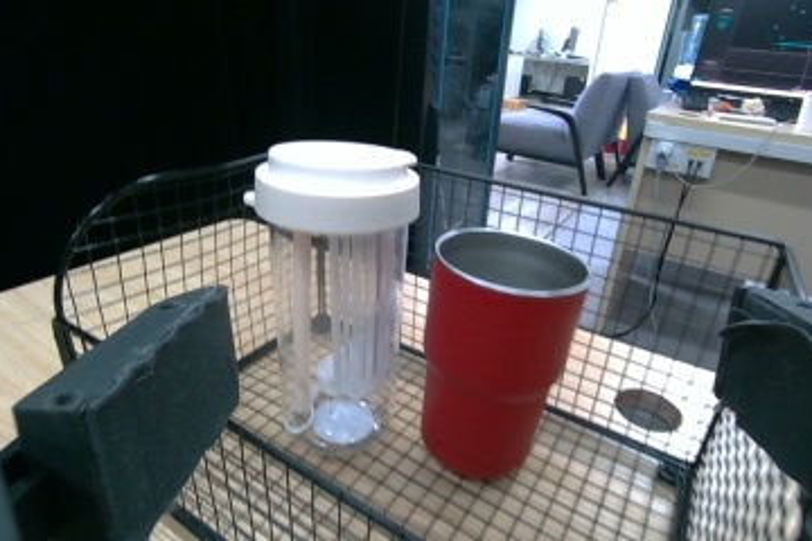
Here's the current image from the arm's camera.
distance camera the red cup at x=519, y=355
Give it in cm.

about 24.0 centimetres

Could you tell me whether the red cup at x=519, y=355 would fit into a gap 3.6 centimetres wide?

no

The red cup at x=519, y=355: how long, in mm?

about 144 millimetres

